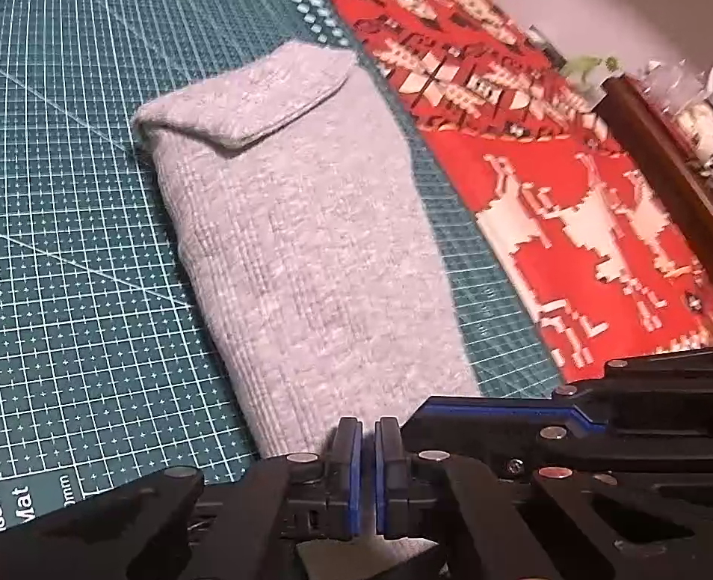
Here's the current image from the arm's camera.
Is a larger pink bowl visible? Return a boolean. false
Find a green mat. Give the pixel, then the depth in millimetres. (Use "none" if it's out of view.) (23, 230), 186 mm
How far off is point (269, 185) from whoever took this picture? Maybe 206 mm.
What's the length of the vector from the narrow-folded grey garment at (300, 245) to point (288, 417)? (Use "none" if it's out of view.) roughly 62 mm
